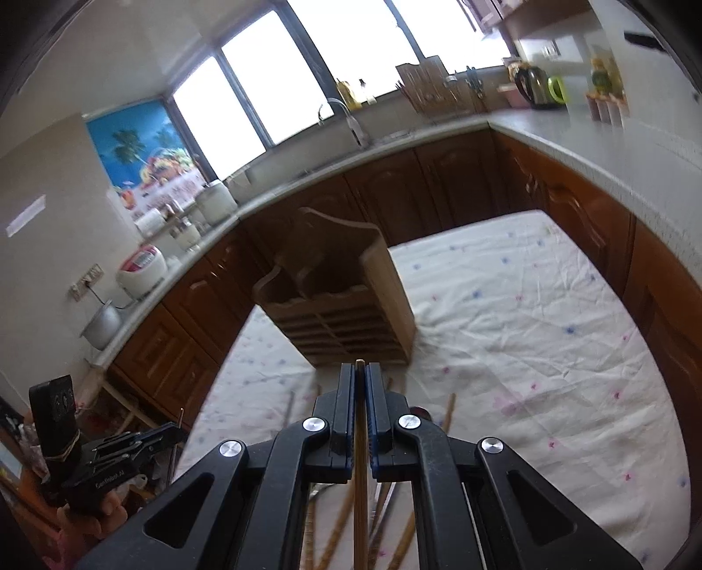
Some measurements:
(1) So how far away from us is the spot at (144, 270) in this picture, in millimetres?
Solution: 937 mm
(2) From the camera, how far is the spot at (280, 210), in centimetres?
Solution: 128.9 cm
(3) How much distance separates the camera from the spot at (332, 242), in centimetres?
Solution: 26.8 cm
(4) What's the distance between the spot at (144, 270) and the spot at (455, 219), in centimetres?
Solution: 142.0 cm
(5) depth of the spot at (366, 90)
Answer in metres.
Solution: 1.294 m
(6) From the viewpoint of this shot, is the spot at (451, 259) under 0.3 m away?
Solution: no
